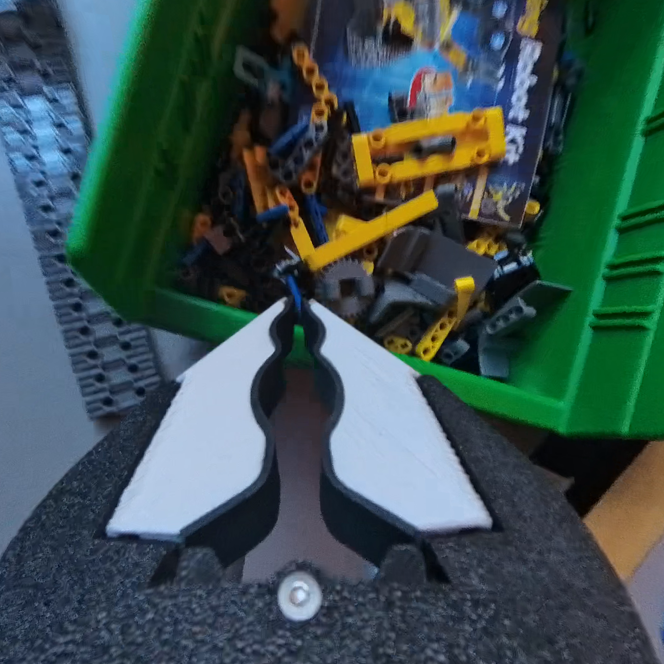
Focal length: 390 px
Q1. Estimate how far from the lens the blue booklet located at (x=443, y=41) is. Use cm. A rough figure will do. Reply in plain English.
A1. From where the picture was taken, the blue booklet located at (x=443, y=41) is about 20cm away.

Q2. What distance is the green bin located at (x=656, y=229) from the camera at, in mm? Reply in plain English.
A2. Along the camera's viewing axis, the green bin located at (x=656, y=229) is 179mm out.

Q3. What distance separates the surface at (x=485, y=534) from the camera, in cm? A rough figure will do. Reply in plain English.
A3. The surface at (x=485, y=534) is at a depth of 6cm.

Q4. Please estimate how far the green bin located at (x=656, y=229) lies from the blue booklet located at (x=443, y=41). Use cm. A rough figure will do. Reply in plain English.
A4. A straight line from the green bin located at (x=656, y=229) to the blue booklet located at (x=443, y=41) would be 13cm long.

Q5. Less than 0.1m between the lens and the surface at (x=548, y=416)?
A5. no

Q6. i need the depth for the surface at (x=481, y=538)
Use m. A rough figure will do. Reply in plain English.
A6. Relative to the camera, the surface at (x=481, y=538) sits at a depth of 0.06m.

